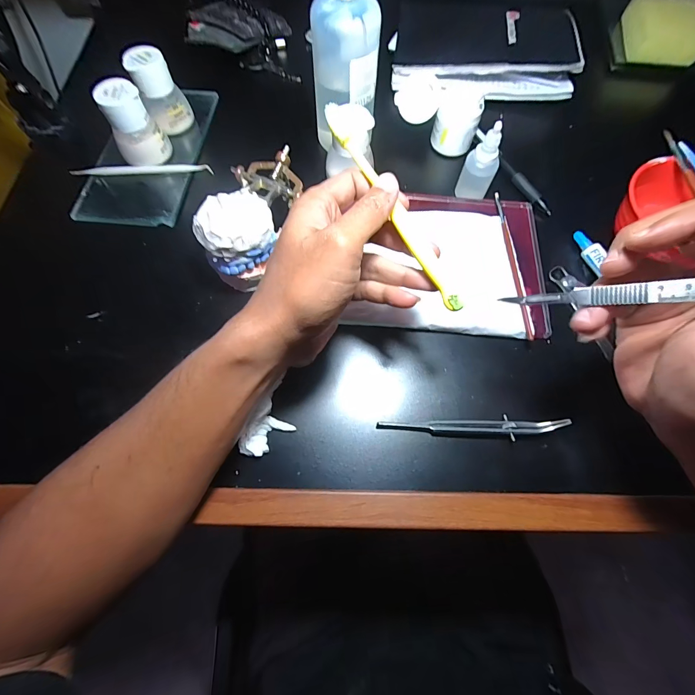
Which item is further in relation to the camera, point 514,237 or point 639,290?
point 514,237

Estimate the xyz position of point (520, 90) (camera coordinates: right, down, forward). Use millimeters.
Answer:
(206, -305, 404)

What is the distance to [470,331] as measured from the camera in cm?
29.5

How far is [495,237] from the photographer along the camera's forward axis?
330mm

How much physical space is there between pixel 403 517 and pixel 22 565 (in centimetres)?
21.5

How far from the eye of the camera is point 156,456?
0.191 metres

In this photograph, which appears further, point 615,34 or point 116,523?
point 615,34

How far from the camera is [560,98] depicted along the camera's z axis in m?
0.398

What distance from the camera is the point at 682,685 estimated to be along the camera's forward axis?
29.41 inches

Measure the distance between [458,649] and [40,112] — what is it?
0.749 m

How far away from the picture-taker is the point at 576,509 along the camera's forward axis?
245mm

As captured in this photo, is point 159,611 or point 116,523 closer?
point 116,523

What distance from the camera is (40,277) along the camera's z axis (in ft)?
1.250

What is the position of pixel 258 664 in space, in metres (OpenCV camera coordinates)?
(-0.111, 0.396, 0.425)

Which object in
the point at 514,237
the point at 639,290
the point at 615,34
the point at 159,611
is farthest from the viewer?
the point at 159,611

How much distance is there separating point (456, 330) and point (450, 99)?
0.807ft

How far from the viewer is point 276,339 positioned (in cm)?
19.6

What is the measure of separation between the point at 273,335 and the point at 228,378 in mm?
36

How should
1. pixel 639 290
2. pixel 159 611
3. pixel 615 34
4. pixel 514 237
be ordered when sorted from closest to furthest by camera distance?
pixel 639 290 < pixel 514 237 < pixel 615 34 < pixel 159 611

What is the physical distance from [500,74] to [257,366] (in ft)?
1.442

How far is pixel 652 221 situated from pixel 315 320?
0.575ft

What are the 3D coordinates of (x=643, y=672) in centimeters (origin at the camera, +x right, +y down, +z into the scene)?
(68.1, 74.7, 78.2)

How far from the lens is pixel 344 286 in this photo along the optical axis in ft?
0.622
